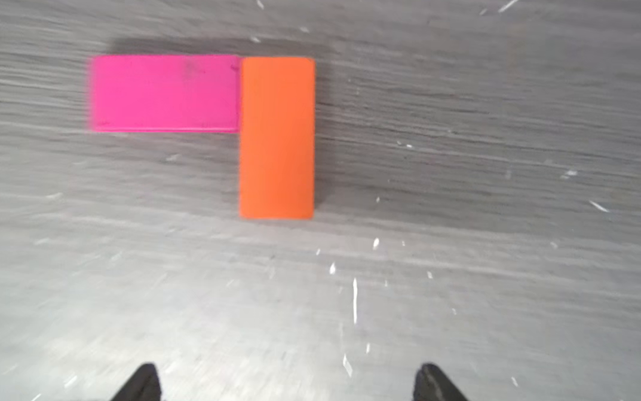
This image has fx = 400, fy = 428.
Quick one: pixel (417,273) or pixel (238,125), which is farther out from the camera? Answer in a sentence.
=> That would be pixel (417,273).
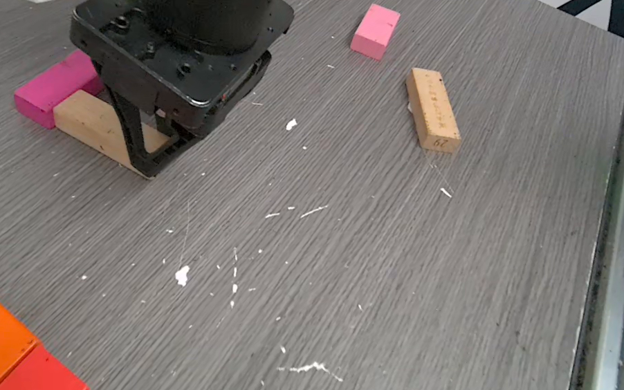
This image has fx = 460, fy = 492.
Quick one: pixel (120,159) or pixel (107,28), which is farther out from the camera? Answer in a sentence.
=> That would be pixel (120,159).
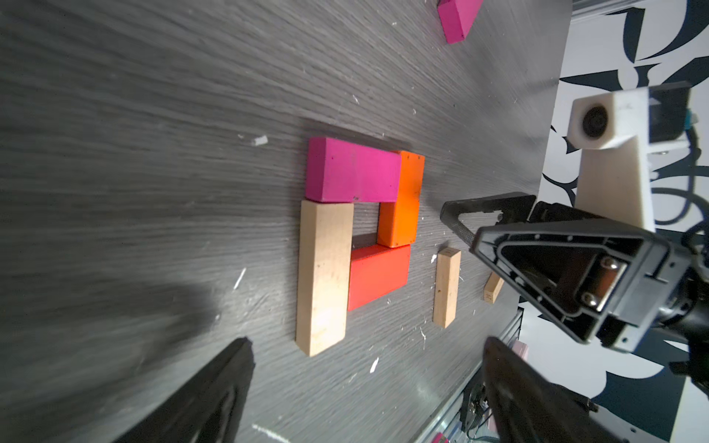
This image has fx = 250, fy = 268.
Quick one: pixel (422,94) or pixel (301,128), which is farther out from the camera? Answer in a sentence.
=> That would be pixel (422,94).
